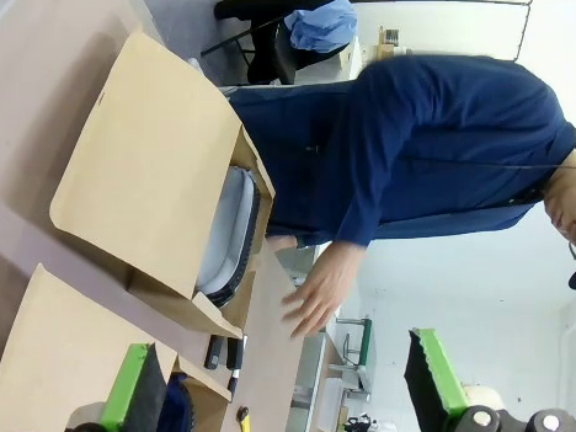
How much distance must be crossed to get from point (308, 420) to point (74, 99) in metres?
2.00

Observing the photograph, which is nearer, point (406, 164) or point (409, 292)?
point (406, 164)

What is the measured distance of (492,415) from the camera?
96 millimetres

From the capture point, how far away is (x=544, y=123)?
26.51 inches

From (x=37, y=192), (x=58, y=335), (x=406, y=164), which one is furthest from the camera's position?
(x=406, y=164)

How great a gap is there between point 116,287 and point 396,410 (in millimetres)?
3413

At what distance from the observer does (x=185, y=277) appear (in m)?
0.46

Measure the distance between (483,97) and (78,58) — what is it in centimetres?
59.6

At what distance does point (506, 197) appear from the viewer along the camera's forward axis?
76.2cm

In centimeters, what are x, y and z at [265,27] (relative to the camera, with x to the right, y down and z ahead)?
(-11.1, -95.2, 212.2)

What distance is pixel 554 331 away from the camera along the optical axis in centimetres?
359.2

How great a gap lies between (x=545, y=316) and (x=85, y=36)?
440.3cm

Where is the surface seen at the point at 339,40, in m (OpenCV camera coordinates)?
(0.258, -0.881, 2.111)

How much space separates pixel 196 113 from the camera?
0.48 meters

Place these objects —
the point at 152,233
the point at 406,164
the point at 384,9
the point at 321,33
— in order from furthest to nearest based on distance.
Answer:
1. the point at 384,9
2. the point at 321,33
3. the point at 406,164
4. the point at 152,233

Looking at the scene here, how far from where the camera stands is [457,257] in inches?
142.86

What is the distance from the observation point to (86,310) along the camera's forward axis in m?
0.34

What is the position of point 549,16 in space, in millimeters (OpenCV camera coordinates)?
(2053, -1569, 2838)

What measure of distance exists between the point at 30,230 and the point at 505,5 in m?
3.74

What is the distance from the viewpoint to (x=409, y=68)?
66.1 cm

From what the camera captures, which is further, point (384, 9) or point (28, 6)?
point (384, 9)

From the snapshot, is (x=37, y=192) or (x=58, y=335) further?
(x=37, y=192)

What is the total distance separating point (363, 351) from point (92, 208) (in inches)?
88.41
